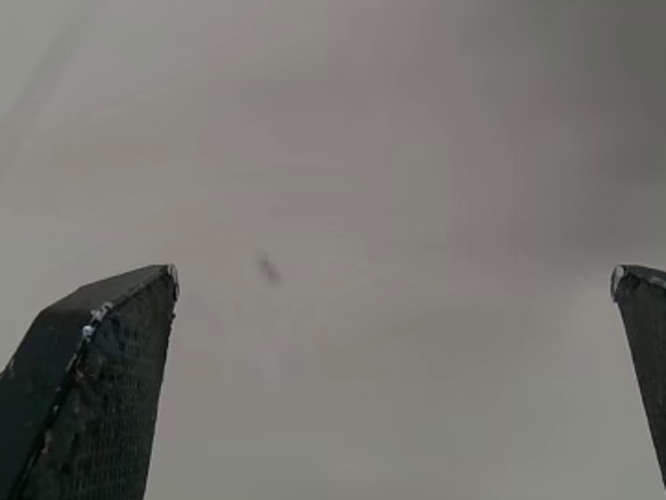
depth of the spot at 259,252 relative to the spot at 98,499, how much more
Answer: 85 mm.
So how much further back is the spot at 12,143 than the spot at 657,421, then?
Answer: 111 mm.
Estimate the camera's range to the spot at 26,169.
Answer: 196 mm.
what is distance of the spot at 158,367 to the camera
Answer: 95 mm.
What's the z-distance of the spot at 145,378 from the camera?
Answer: 89 mm.
